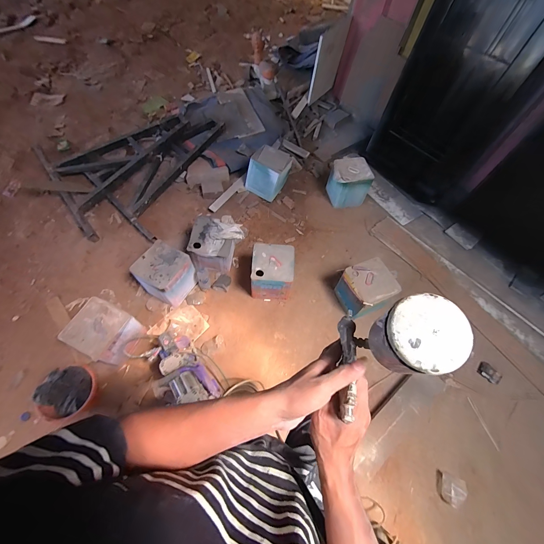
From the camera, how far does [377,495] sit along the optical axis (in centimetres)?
117.3

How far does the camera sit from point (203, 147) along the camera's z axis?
75.81 inches

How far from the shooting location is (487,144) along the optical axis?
1.730 m

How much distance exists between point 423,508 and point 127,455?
1.430 meters

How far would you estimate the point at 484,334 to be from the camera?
4.969 ft

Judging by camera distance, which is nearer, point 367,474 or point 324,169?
point 367,474

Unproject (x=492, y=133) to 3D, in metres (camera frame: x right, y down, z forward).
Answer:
(1.400, -0.879, 1.692)

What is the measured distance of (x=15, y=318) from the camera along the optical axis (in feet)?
4.940

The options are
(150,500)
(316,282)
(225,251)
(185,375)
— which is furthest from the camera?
(316,282)

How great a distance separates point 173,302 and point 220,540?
1370 mm

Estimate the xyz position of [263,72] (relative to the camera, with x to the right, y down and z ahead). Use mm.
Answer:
(-74, -1723, 2296)

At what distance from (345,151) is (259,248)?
130.6 cm

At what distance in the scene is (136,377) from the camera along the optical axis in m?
1.374

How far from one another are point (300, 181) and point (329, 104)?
3.379ft

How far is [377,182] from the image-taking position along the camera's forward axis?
6.892 feet

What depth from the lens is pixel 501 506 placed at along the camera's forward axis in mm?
1172

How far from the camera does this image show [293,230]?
1.859 metres

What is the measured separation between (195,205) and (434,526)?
209.3 cm

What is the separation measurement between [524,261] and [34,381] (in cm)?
295.5

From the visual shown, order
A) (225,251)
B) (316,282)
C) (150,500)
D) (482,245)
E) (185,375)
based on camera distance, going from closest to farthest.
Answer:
(150,500) < (185,375) < (225,251) < (316,282) < (482,245)

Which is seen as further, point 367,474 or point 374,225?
point 374,225

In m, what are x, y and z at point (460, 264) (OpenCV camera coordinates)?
(1.262, -0.048, 1.784)

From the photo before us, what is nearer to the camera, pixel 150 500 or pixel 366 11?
pixel 150 500
